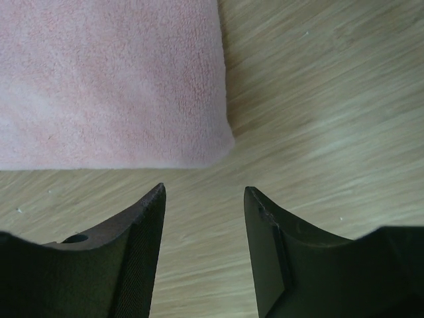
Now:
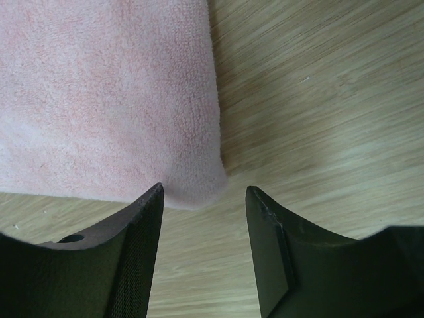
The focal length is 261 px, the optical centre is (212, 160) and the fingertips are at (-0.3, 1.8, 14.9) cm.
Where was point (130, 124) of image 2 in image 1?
[140, 86]
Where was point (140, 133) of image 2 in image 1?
[149, 94]
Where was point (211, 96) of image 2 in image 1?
[218, 52]
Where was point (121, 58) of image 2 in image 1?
[130, 20]
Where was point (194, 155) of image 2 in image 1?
[203, 110]
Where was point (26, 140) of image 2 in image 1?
[33, 112]
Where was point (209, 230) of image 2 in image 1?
[214, 194]
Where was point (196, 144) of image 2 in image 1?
[205, 99]
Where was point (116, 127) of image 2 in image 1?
[125, 90]
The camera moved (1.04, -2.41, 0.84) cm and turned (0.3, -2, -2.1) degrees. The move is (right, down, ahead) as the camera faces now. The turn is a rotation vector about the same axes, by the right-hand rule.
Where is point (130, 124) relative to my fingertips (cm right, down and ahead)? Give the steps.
Same point in image 1: (140, 86)
Lens distortion: small
Without the rotation = (140, 86) rotated by (-0.3, 2, 2.1) degrees = (153, 86)
Parallax in y = 86 − 124 = -38 px
Pixels from centre = 86 − 160 = -74 px
Depth = (focal length × move down − pixels from centre × move ahead) ÷ parallax = (261 × (-2.41) − (-74) × 0.84) ÷ (-38) = (-629.01 − (-62.16)) ÷ (-38) = -566.85 ÷ (-38) = 14.9 cm
Right of the camera = (x − centre x) × depth ÷ focal length = (130 − 212) × 14.9 ÷ 261 = -4.7 cm
Down from the camera = (y − centre y) × depth ÷ focal length = (124 − 160) × 14.9 ÷ 261 = -2.1 cm
Offset = (right, down, depth) − fingertips = (-4.7, -2.1, 14.9) − (-0.3, 1.8, 14.9) = (-4.4, -3.9, 0.0) cm
Between the fingers? no
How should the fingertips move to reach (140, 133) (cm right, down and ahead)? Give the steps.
Same point in image 1: (149, 94)
Lens distortion: small
Without the rotation = (149, 94) rotated by (-0.3, 2, 2.1) degrees = (161, 94)
Parallax in y = 94 − 133 = -39 px
Pixels from centre = 94 − 160 = -66 px
Depth = (focal length × move down − pixels from centre × move ahead) ÷ parallax = (261 × (-2.41) − (-66) × 0.84) ÷ (-39) = (-629.01 − (-55.44)) ÷ (-39) = -573.57 ÷ (-39) = 14.7 cm
Right of the camera = (x − centre x) × depth ÷ focal length = (140 − 212) × 14.7 ÷ 261 = -4.1 cm
Down from the camera = (y − centre y) × depth ÷ focal length = (133 − 160) × 14.7 ÷ 261 = -1.5 cm
Offset = (right, down, depth) − fingertips = (-4.1, -1.5, 14.7) − (-0.3, 1.8, 14.9) = (-3.8, -3.3, -0.2) cm
Between the fingers? no
